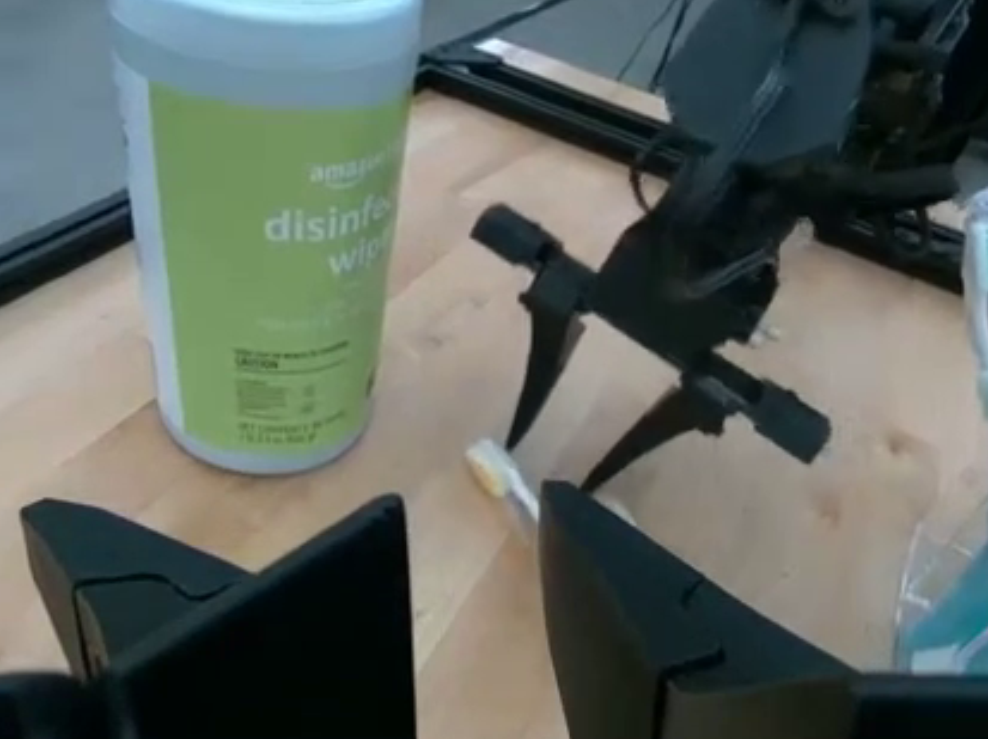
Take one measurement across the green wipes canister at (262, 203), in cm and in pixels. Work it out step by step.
True size ≈ 9.8 cm
Edges: (132, 203), (395, 203)
Size in the image = 395 − 132 = 263 px
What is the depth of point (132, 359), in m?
0.42
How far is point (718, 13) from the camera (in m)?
0.27
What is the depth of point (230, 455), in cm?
36.0
